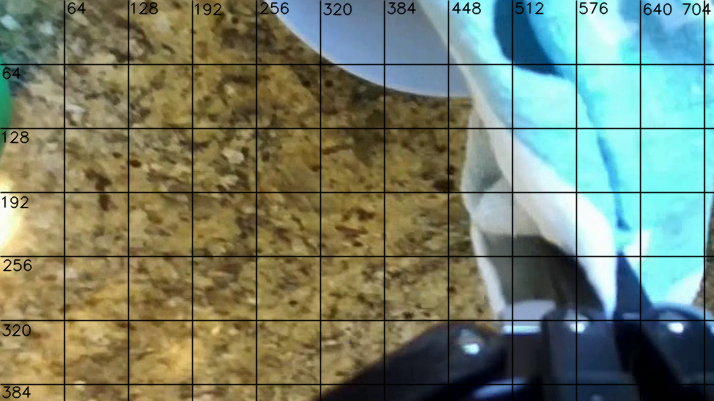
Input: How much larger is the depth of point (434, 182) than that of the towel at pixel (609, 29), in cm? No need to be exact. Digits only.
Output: 27
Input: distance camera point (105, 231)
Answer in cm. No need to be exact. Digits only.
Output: 41
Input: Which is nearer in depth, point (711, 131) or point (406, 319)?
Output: point (711, 131)
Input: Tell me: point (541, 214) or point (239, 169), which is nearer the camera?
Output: point (541, 214)
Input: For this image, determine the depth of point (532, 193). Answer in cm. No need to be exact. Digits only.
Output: 14
